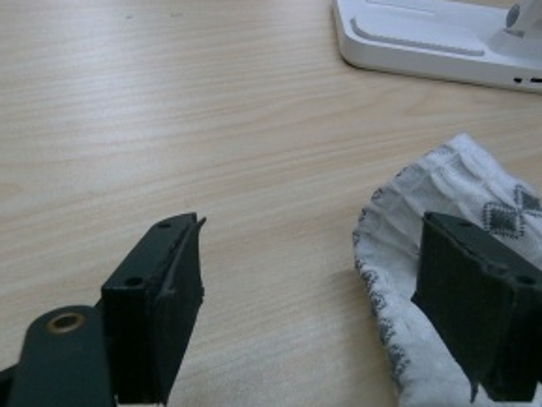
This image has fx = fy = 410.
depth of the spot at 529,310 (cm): 6
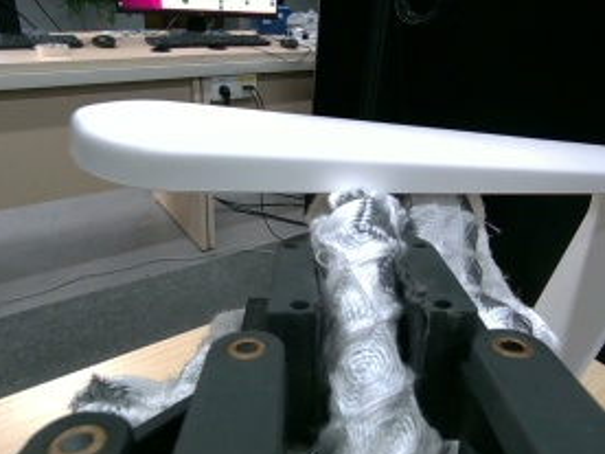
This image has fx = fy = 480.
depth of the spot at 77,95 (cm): 138
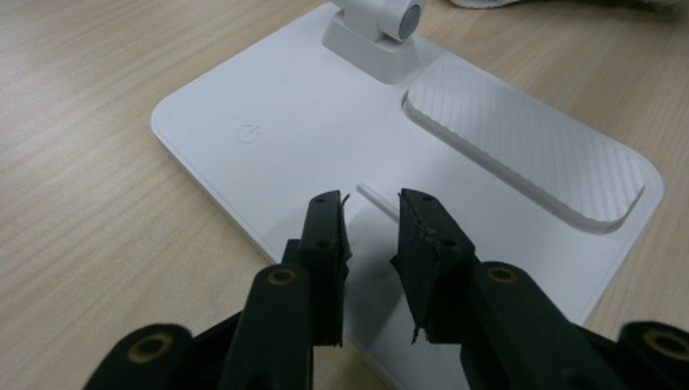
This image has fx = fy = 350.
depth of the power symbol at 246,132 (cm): 14
